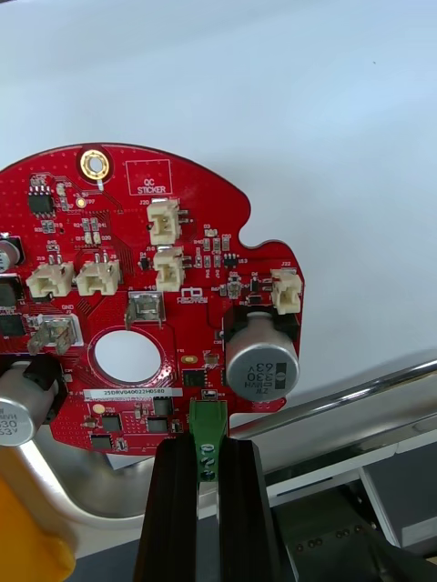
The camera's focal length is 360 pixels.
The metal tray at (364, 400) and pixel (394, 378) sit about 0.9 inches from each other.
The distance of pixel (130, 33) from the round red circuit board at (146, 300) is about 4.0 inches.
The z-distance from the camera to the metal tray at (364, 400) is 8.0 inches.
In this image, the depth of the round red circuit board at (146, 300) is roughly 3.8 inches.
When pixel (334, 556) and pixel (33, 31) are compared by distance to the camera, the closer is pixel (33, 31).
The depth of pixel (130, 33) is 5.0 inches.
